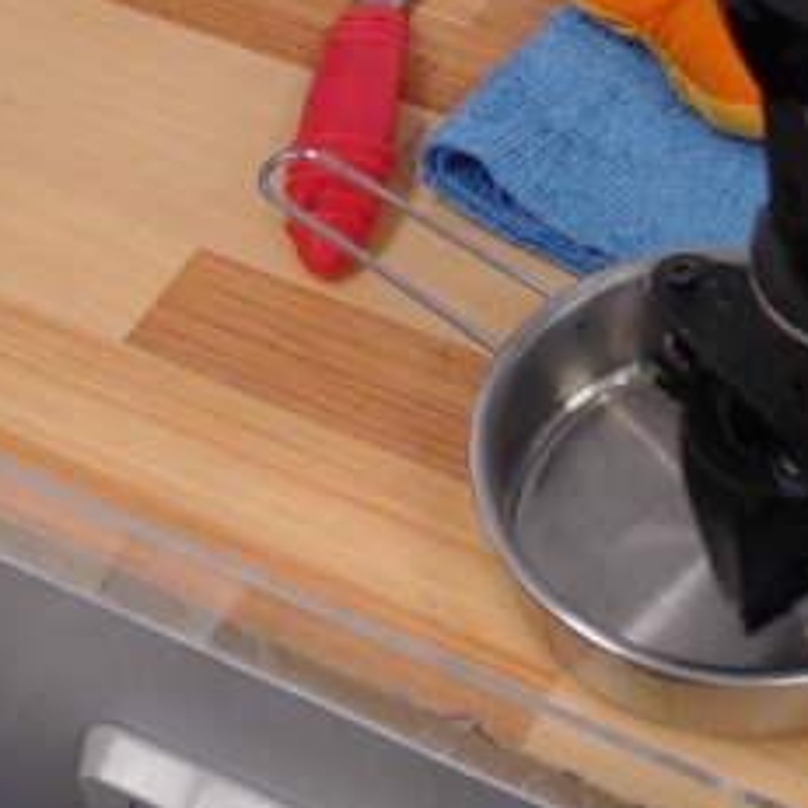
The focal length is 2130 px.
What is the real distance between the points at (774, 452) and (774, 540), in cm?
2.5
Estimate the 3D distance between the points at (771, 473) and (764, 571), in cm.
2.7
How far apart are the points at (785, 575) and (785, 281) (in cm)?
10.4
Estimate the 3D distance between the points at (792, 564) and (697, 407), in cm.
4.4
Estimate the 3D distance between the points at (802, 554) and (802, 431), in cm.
6.4
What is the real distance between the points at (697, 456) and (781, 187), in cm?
8.2
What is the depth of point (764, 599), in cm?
37.9
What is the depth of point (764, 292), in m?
0.293
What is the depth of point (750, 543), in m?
0.363
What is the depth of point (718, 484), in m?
0.353
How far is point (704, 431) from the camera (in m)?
0.351
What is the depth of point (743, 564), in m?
0.366
